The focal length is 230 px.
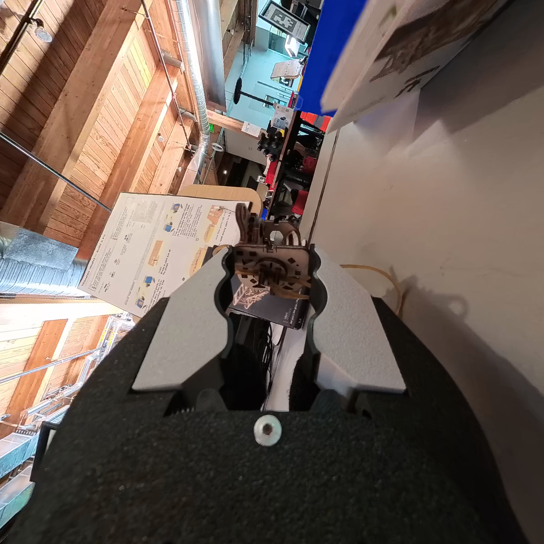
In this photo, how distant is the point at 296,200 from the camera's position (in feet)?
14.720

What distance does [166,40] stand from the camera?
400.7 centimetres

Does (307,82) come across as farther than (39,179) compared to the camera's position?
No

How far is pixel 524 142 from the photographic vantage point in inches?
3.80

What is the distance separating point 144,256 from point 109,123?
438.0 cm

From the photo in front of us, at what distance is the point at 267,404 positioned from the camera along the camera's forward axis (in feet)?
1.261

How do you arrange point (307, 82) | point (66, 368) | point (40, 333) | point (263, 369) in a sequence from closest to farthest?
point (307, 82) < point (263, 369) < point (40, 333) < point (66, 368)

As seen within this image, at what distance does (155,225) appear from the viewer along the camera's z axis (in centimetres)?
53.8

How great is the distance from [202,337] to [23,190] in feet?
12.316

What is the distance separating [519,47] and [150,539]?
223 mm

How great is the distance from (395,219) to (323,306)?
0.397 feet

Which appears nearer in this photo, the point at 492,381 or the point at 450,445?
the point at 450,445

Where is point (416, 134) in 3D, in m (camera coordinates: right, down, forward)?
(0.115, -0.109, 0.181)

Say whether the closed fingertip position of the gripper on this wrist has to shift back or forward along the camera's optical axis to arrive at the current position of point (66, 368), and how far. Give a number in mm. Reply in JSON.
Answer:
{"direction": "forward", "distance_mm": 4091}

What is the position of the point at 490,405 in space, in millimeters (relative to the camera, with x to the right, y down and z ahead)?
(77, 47, 80)

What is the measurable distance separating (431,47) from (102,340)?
5688mm

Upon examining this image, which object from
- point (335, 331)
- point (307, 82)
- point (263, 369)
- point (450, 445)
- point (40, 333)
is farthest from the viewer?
point (40, 333)

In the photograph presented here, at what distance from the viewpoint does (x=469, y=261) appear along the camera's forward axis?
0.104 m

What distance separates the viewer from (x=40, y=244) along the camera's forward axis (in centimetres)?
203.4

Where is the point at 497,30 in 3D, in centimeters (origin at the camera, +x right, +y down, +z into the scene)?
(12.9, -13.8, 13.0)

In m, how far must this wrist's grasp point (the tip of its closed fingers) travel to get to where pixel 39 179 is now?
3.680

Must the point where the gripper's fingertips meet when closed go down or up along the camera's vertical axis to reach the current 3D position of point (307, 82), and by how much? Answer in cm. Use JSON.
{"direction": "up", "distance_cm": 26.9}

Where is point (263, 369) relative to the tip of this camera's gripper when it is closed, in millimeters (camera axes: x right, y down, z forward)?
(-16, 211, 309)

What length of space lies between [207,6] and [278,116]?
2.788 meters

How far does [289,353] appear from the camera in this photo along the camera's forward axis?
0.351m

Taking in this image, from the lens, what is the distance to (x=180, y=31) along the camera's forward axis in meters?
3.499

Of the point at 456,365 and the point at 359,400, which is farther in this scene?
the point at 456,365
